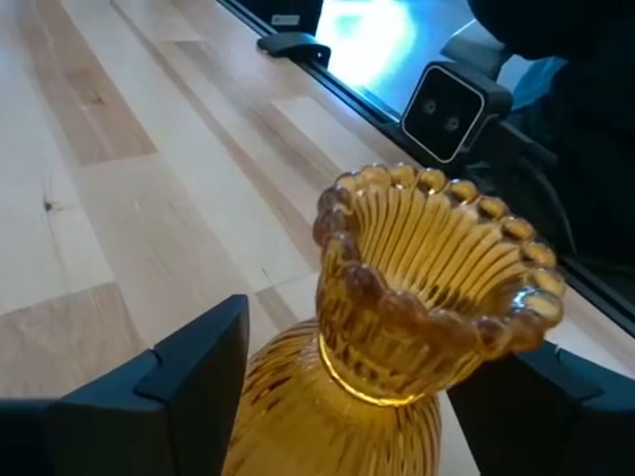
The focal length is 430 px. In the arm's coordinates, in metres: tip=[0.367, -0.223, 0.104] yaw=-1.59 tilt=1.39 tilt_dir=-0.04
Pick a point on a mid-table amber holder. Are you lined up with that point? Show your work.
Mid-table amber holder: pixel (442, 284)
Where the gripper would land, going straight down: (342, 317)
Error right in the image: about 0.019 m
Error up in the image: about -0.009 m (measured in the arm's xy plane; from this camera angle, the point appears above the landing spot)
Image right, in the arm's axes = (cos(yaw), sin(yaw)) = (cos(-1.59), sin(-1.59)) = (-0.019, -1.000)
Image up, in the arm's axes = (-sin(yaw), cos(yaw)) = (1.000, -0.019)
Move = error right * image right + error up * image up = 0.019 * (-0.019, -1.000) + (-0.009) * (1.000, -0.019) = (-0.009, -0.019) m
New position = tip + move = (0.367, -0.223) + (-0.009, -0.019) = (0.358, -0.242) m
Distance to move = sqrt((-0.009)^2 + (-0.019)^2) = 0.021 m
Lined up (within 0.02 m)? 0.021 >= 0.02, so no
